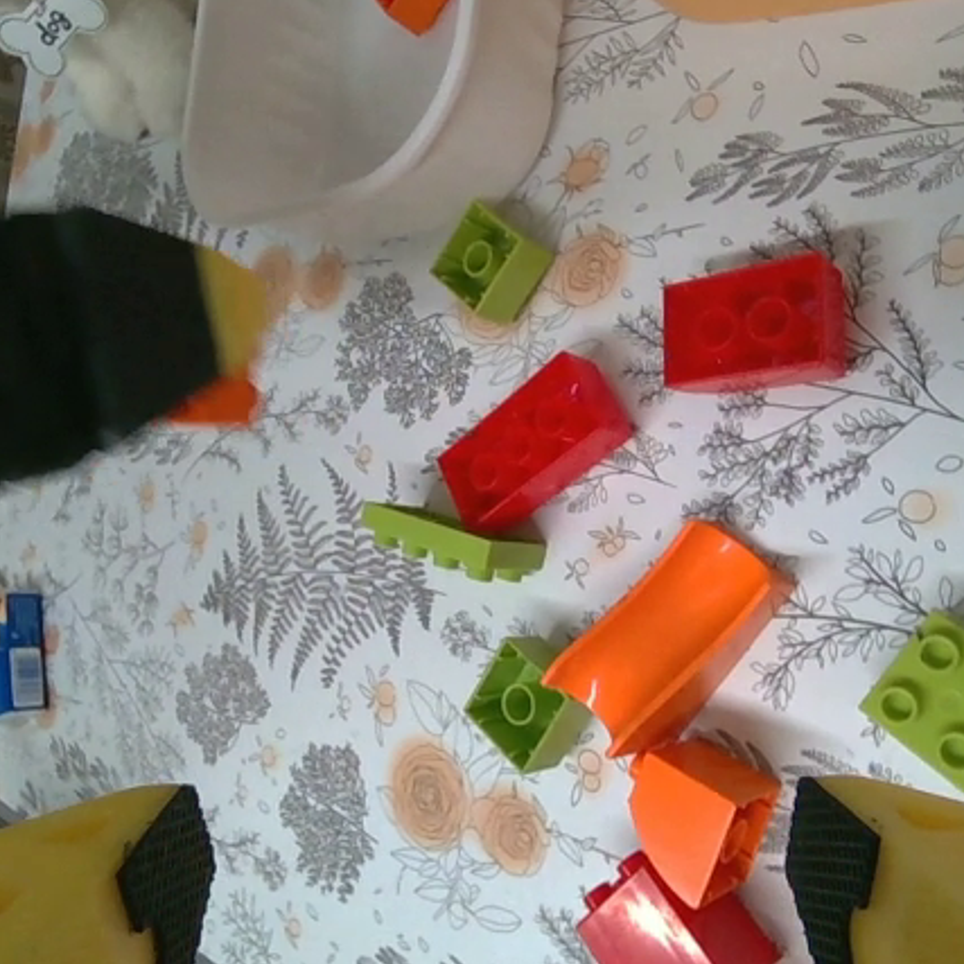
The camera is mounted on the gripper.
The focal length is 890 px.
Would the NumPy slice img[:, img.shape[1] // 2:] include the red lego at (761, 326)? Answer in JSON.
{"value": "yes"}
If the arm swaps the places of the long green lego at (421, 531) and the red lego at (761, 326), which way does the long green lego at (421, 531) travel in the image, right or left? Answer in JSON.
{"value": "right"}
